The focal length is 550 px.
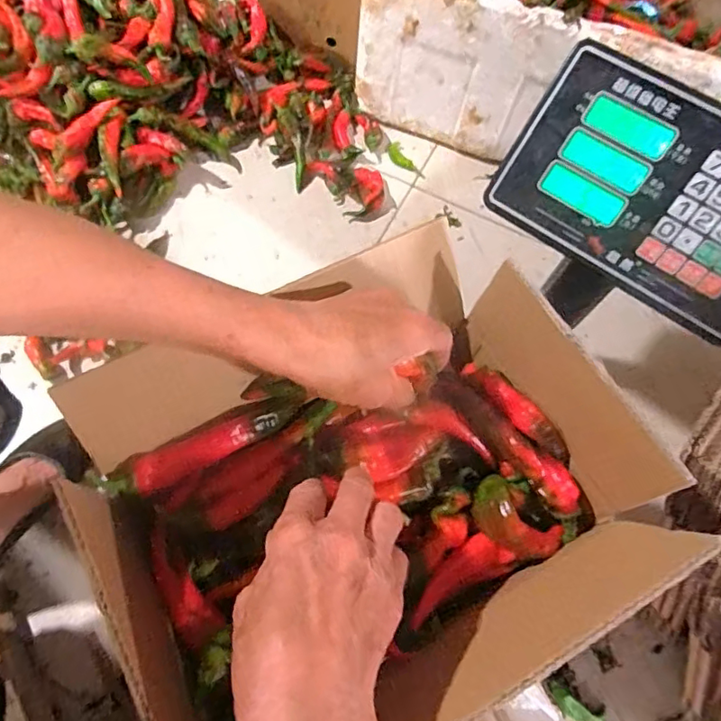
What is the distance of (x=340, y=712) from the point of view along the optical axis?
8.79 inches

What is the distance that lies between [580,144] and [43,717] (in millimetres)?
737

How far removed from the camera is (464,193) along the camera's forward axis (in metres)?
0.836

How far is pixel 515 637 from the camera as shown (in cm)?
30.5

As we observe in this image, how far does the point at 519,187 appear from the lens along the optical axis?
0.479 meters

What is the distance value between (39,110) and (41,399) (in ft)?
1.345

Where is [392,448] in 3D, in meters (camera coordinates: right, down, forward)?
(0.021, 0.062, 0.398)

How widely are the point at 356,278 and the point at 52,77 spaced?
63.3 cm

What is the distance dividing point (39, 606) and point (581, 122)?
0.718 metres

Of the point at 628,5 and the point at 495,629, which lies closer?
the point at 495,629

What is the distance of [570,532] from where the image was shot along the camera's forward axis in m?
0.410

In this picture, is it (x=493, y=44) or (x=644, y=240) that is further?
(x=493, y=44)

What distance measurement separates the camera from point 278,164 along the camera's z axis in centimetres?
85.5

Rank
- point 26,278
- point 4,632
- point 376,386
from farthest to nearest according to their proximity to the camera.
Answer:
1. point 4,632
2. point 376,386
3. point 26,278

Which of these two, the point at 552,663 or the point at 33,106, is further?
the point at 33,106

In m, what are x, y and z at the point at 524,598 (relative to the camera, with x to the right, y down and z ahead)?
(0.098, 0.144, 0.343)

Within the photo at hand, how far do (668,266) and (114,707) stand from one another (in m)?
0.666

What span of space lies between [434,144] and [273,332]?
28.02 inches

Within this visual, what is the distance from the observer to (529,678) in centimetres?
27.0

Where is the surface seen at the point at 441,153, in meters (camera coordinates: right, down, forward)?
(0.125, -0.329, 0.880)

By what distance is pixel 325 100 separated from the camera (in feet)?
2.938

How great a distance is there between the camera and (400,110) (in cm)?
84.4

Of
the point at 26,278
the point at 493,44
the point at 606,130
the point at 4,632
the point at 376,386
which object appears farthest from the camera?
the point at 493,44
